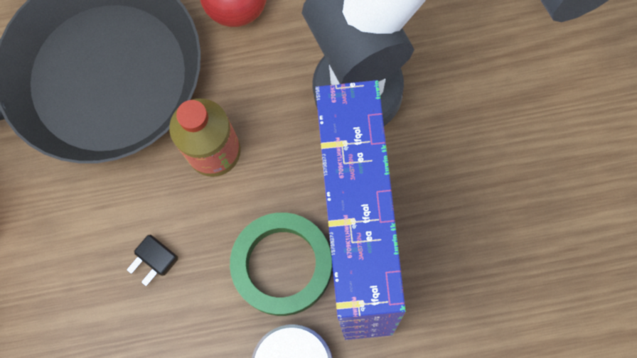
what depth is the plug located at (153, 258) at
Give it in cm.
About 88.1 centimeters from the camera.
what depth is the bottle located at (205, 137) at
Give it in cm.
About 82.3 centimeters from the camera.
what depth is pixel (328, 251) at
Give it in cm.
About 86.7 centimeters from the camera.
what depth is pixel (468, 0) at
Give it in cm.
About 96.0 centimeters from the camera.
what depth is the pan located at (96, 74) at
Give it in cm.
About 95.6 centimeters from the camera.
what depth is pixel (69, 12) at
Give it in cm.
About 97.3 centimeters from the camera.
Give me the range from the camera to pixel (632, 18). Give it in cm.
Looks like 94.3 centimeters.
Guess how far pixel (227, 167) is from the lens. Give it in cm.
Close to 90.7 centimeters.
